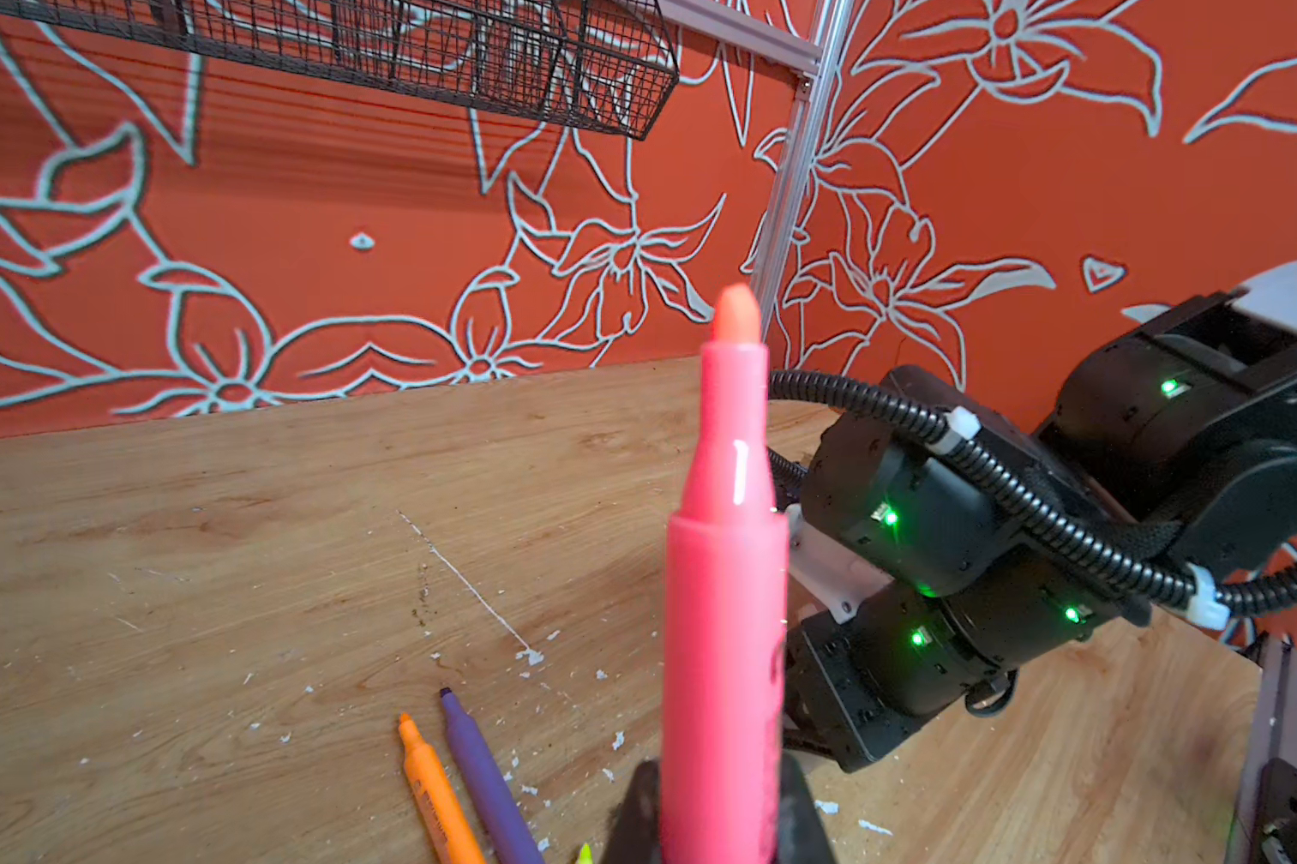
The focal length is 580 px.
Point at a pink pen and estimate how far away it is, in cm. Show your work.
Position in the image: (728, 529)
Edges: (665, 639), (781, 642)
Size in pixels = √((781 − 665)² + (642 − 639)²) = 116 px
Real size ≈ 1.4 cm
Depth = focal length × real size / size in pixels = 580 × 1.4 / 116 = 7.0 cm
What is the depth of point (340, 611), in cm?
36.1
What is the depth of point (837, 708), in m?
0.260
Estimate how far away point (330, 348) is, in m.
0.547
